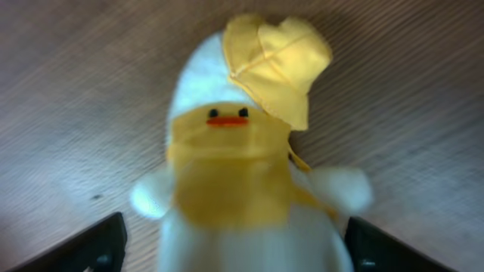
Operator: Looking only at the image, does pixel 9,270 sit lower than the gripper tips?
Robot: Yes.
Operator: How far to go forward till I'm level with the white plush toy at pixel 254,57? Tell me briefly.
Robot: 3.3 centimetres ahead.
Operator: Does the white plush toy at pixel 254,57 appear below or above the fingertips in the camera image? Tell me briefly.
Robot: The white plush toy at pixel 254,57 appears above the fingertips in the camera image.
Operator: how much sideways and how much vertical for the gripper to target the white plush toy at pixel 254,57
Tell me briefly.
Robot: Move 0.6 centimetres to the right and 5.8 centimetres up.
